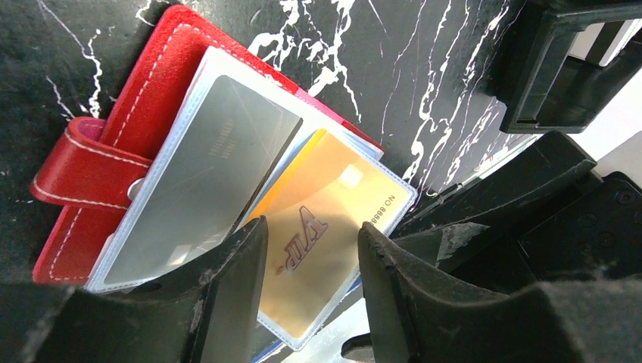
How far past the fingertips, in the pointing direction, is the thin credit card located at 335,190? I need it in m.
about 0.013 m

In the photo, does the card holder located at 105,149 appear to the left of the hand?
yes

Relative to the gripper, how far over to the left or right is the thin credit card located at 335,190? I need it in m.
0.012 m right

